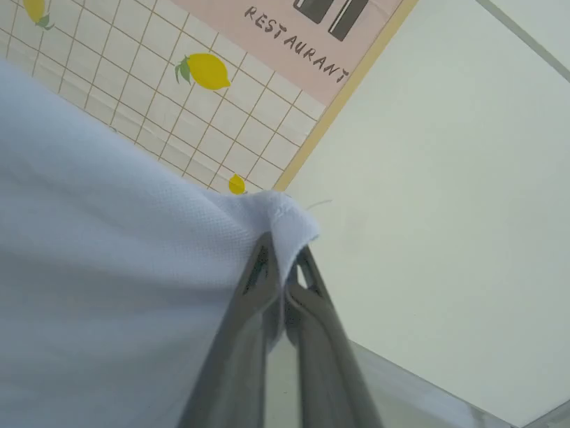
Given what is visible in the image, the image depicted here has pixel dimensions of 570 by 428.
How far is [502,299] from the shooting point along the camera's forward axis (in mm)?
925

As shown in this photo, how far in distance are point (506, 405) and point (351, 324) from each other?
2.051ft

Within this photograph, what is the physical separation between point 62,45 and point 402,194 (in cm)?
70.9

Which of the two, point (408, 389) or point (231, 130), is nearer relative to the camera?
point (231, 130)

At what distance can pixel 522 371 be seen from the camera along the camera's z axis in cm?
105.2

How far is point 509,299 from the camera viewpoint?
0.924m

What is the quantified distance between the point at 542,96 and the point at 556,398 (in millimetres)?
986

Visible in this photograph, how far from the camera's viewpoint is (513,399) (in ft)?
3.668

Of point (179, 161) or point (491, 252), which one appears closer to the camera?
point (179, 161)

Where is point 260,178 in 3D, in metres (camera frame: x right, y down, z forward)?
(-0.043, -0.062, 0.608)

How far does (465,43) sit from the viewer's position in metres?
0.634

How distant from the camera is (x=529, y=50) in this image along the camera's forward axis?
63.5 cm

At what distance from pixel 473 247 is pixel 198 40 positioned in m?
0.759

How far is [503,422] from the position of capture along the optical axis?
121.0 cm

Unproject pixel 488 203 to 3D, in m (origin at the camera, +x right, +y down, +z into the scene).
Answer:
(0.456, -0.024, 0.790)

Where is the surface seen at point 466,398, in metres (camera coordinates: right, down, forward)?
(0.584, 0.594, 1.129)

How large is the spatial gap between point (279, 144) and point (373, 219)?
0.356 meters

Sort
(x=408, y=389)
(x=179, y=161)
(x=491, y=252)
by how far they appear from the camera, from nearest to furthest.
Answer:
(x=179, y=161) < (x=491, y=252) < (x=408, y=389)

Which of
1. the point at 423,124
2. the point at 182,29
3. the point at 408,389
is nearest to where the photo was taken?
the point at 182,29

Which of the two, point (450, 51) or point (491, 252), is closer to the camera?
point (450, 51)

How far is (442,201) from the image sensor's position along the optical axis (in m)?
0.794

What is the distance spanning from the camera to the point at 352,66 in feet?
1.695

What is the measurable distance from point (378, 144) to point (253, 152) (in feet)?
0.968
